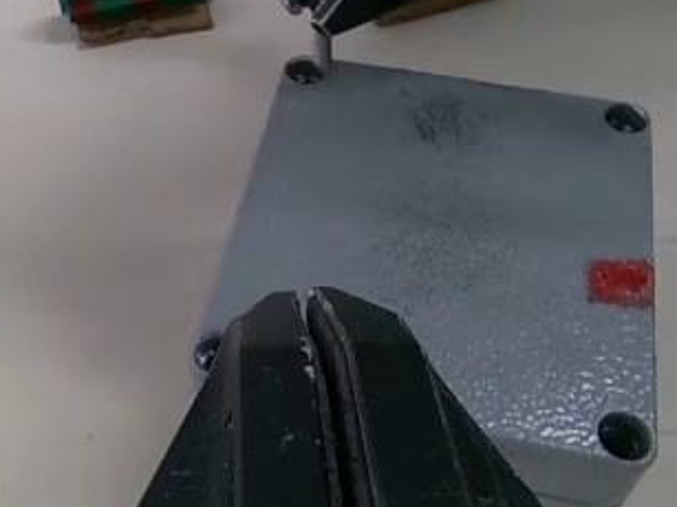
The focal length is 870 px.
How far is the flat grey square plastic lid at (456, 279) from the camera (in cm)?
13.1
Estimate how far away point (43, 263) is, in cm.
21.0
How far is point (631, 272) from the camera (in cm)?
13.3
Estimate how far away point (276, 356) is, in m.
0.07
